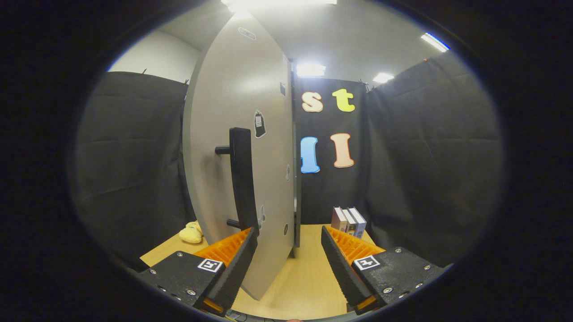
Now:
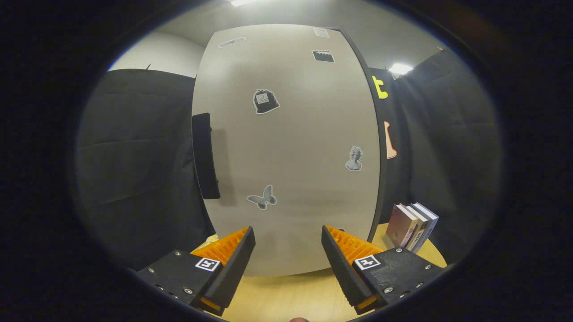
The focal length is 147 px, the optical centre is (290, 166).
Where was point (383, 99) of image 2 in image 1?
[349, 112]
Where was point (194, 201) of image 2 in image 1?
[177, 194]
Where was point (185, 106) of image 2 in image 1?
[174, 110]
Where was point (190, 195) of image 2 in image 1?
[174, 189]
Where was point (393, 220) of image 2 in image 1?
[333, 221]
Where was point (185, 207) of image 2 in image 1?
[169, 199]
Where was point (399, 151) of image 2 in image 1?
[357, 161]
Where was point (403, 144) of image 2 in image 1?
[362, 154]
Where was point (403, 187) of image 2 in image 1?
[360, 194]
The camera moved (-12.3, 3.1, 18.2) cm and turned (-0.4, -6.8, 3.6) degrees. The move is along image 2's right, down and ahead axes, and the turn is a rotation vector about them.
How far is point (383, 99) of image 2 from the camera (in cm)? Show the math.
In image 1: (349, 112)
Lens distortion: too large to triangulate
Depth by eye: about 85.7 cm
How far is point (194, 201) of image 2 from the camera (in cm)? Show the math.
In image 1: (177, 194)
Lens distortion: too large to triangulate
Depth by eye: about 85.4 cm
